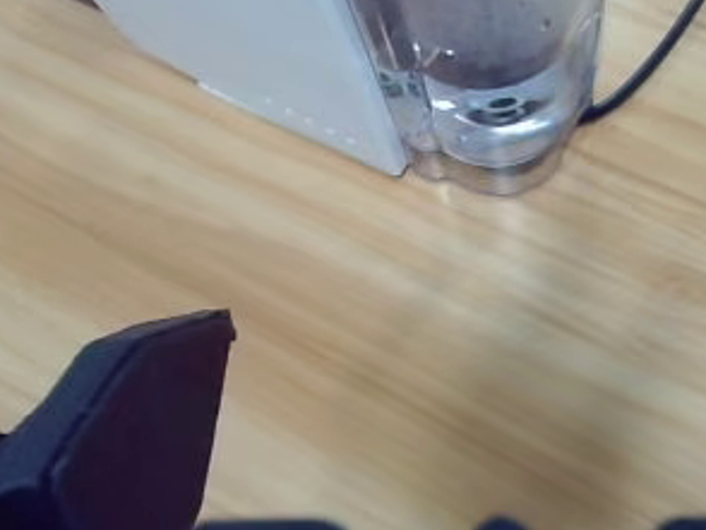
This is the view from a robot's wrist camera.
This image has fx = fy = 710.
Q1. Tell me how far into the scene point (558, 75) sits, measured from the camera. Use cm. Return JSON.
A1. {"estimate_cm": 27.8}

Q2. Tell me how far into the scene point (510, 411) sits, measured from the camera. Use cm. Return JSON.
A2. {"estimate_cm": 29.6}

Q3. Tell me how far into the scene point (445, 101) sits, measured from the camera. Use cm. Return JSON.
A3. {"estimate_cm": 28.6}

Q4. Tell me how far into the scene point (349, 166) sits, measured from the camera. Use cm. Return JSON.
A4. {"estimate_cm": 36.8}

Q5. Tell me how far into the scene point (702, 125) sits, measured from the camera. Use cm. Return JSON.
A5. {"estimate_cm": 32.7}

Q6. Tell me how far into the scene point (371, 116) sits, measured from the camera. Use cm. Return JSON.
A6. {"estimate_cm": 31.6}

